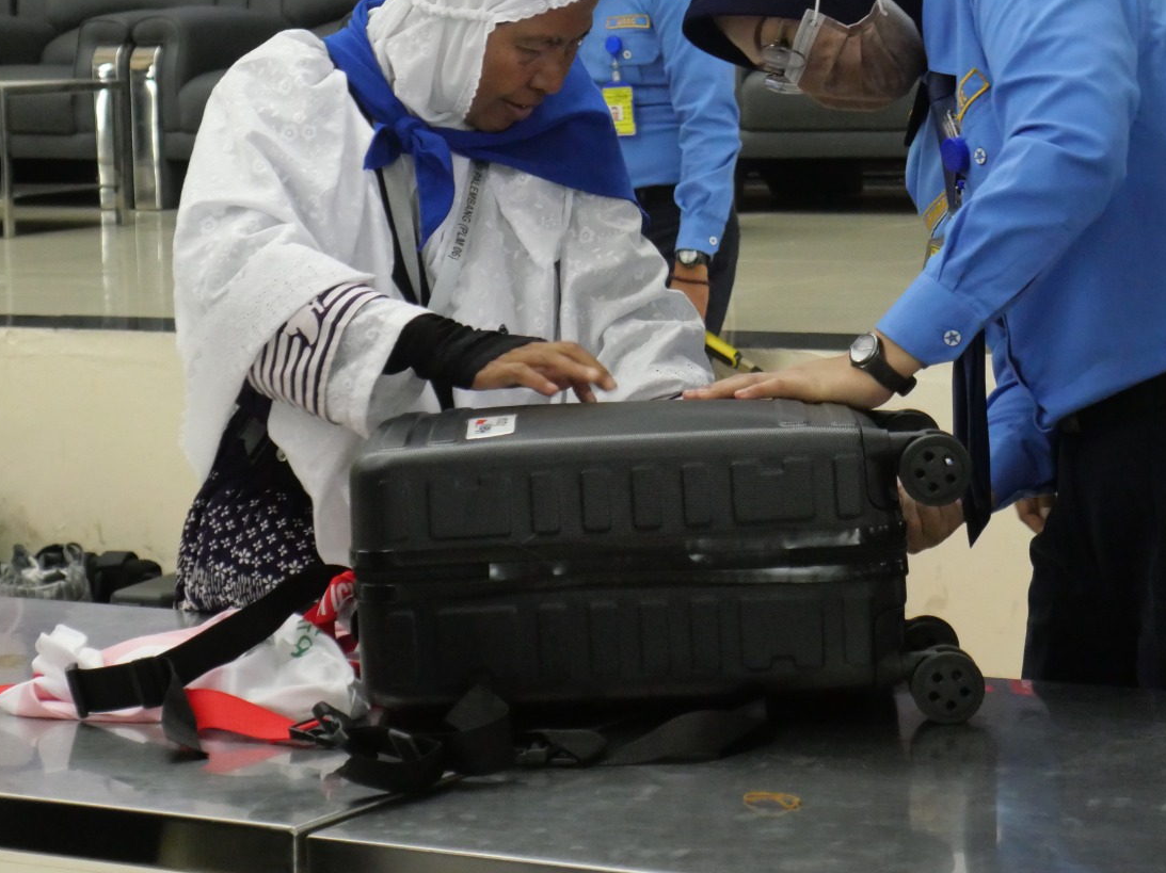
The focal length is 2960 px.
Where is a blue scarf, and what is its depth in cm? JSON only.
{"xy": [521, 147], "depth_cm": 294.4}
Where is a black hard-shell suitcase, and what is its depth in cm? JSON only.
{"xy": [647, 554], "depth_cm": 240.8}
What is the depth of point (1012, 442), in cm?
280.4
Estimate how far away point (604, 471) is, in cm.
239.9
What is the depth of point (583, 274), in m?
2.973
